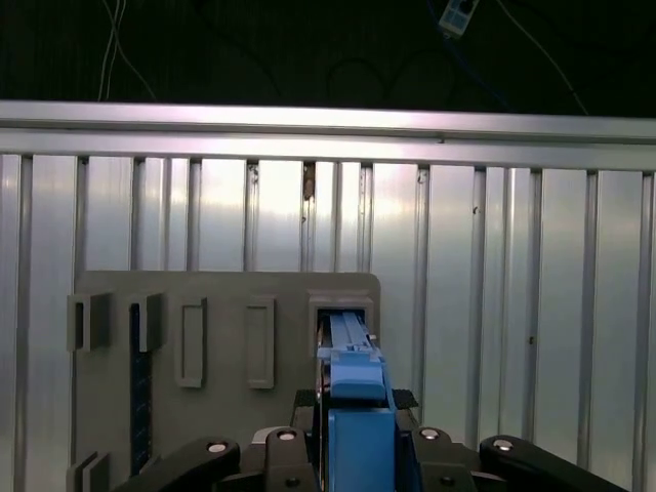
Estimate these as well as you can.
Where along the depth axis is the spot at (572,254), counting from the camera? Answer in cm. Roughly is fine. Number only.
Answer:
29
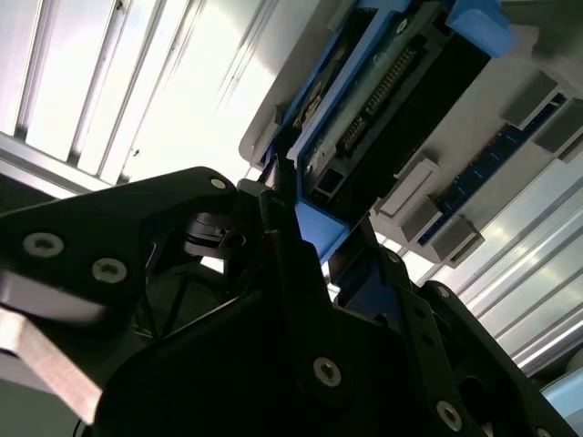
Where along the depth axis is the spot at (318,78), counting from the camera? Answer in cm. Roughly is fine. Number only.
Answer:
19
